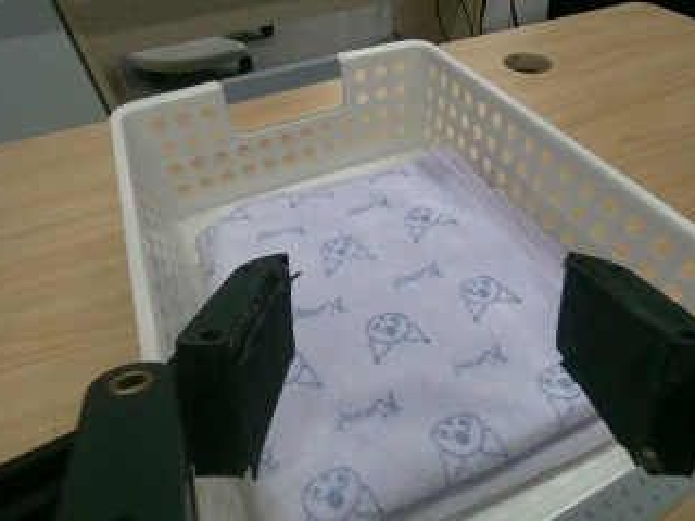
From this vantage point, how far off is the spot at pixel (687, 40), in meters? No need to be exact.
0.49 m.
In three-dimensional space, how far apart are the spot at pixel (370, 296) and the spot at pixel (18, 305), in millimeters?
213 mm.
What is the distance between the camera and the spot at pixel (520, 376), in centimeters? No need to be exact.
20 cm.
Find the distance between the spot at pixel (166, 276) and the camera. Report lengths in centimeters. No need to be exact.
23 cm.
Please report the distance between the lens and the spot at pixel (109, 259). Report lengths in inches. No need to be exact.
12 in.
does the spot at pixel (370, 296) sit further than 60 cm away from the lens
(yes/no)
No.
